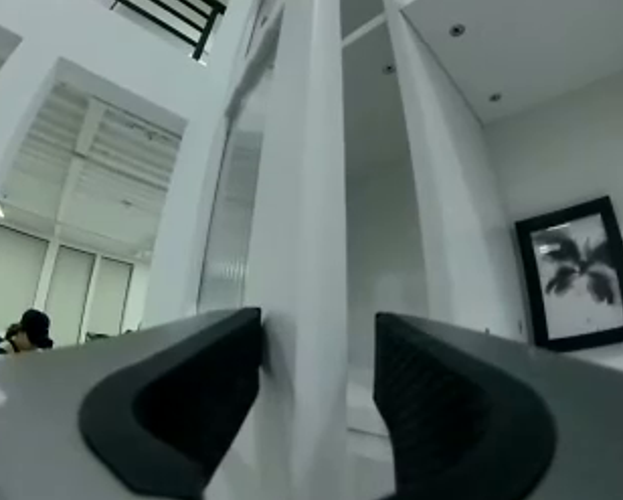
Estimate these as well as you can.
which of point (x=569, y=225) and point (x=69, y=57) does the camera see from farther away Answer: Point (x=69, y=57), by depth.
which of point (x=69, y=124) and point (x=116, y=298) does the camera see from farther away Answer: Point (x=116, y=298), by depth.
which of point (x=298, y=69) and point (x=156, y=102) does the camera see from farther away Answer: Point (x=156, y=102), by depth.
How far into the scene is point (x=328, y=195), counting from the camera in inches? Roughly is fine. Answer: That's 4 inches.
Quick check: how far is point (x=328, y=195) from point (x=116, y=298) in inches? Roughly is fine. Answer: roughly 279 inches
